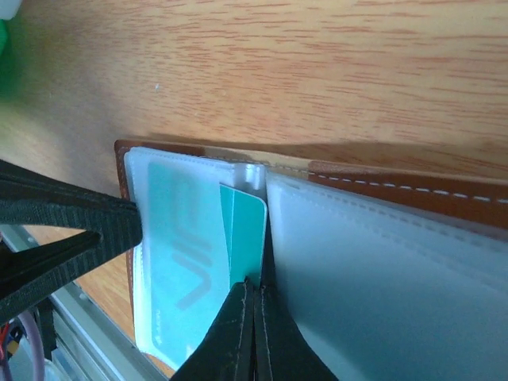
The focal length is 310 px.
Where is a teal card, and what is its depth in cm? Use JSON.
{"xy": [244, 210], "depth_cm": 8.7}
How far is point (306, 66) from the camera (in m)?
0.08
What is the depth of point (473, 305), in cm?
5.5
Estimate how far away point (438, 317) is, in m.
0.06
